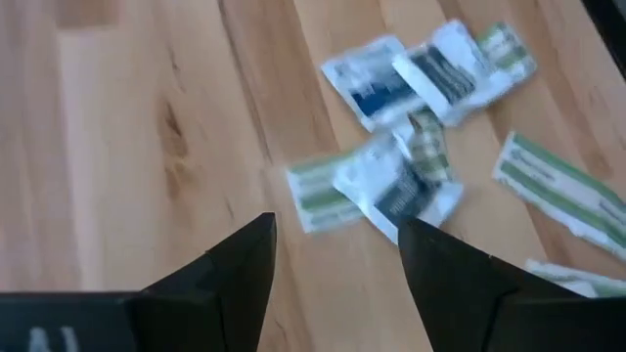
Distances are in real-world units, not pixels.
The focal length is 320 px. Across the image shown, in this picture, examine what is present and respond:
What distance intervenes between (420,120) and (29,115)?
199 millimetres

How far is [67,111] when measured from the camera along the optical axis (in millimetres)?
159

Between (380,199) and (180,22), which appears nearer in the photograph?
(380,199)

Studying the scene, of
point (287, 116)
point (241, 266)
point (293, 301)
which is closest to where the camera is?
point (241, 266)

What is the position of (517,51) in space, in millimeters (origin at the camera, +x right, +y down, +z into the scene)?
(118, -74, 183)

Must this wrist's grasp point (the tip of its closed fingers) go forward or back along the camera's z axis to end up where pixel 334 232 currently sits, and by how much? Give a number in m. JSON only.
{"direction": "forward", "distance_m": 0.043}

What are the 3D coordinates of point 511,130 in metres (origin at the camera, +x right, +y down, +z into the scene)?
(0.108, -0.027, 0.173)

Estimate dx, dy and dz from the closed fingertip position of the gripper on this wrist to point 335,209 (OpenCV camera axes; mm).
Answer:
(0, -4, 46)

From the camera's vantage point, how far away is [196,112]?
164 millimetres

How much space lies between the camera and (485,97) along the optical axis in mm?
172

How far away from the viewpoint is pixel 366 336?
5.59 inches

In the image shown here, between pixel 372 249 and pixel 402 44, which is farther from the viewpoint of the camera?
pixel 402 44

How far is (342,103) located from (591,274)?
150mm

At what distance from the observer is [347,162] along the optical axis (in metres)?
0.16

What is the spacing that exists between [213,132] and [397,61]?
10.6 centimetres

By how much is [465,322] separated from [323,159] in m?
0.10

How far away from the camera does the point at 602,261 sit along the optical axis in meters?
0.16

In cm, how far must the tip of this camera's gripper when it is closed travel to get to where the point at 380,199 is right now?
5.0

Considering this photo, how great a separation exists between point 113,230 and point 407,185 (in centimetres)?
14.1

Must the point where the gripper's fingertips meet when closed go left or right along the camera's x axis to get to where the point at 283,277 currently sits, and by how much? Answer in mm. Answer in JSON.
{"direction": "left", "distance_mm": 25}

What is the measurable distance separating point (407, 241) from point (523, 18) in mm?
183

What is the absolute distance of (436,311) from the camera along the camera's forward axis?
0.269 ft

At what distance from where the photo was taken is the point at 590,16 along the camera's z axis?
7.81 inches

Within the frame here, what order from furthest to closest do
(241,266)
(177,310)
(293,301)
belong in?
(293,301) > (241,266) > (177,310)

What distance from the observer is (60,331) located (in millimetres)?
34

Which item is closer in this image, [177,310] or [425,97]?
[177,310]

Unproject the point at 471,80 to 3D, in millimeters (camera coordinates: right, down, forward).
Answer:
(86, -54, 173)
